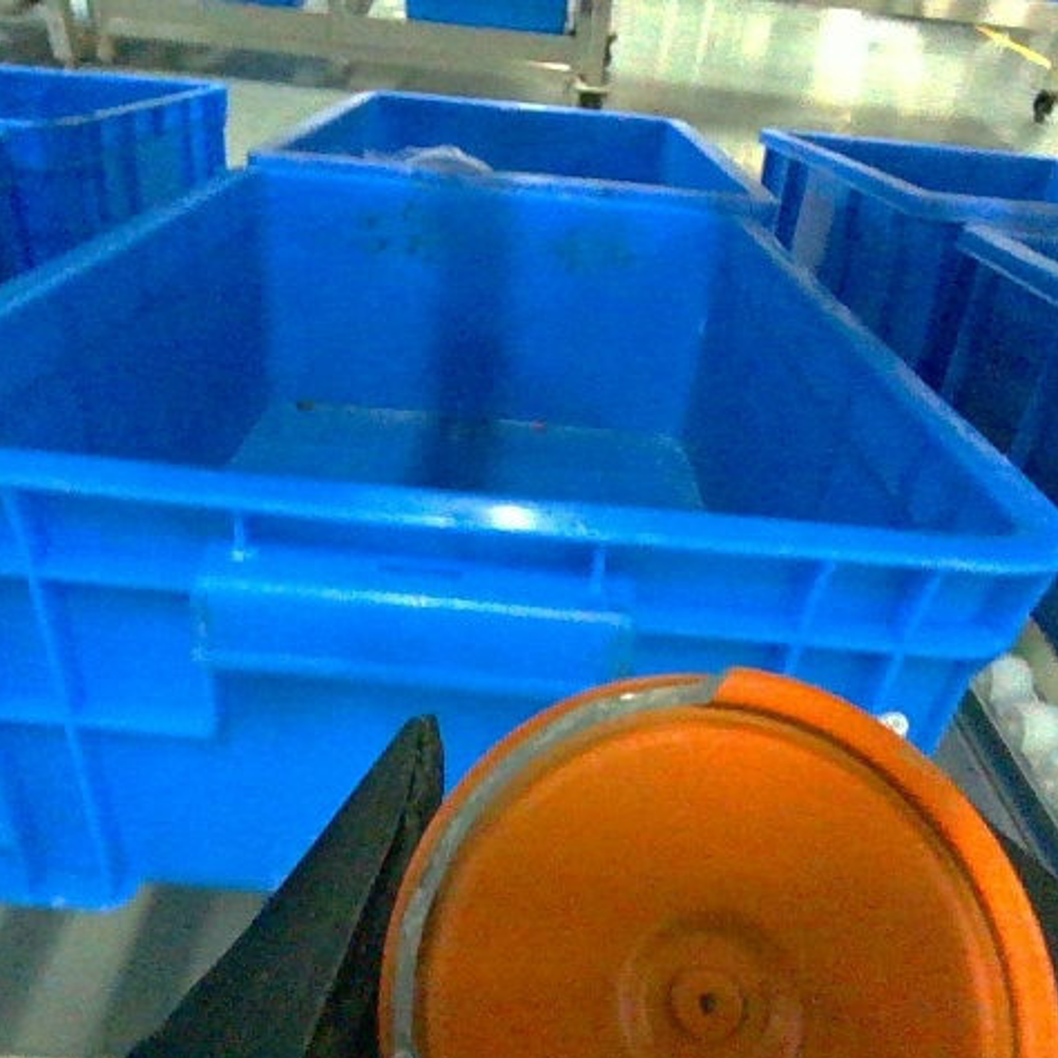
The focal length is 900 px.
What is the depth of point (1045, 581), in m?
0.213
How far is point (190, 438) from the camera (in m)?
0.472
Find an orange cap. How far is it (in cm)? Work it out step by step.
Location: (719, 893)
Opposite edges: (407, 870), (1014, 870)
Span in the image = 1014 − 407 = 607 px
Actual span ≈ 4.2 cm
Depth = focal length × actual span ÷ span in the image = 900 × 4.2 ÷ 607 = 6.2 cm
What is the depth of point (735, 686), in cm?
6.7
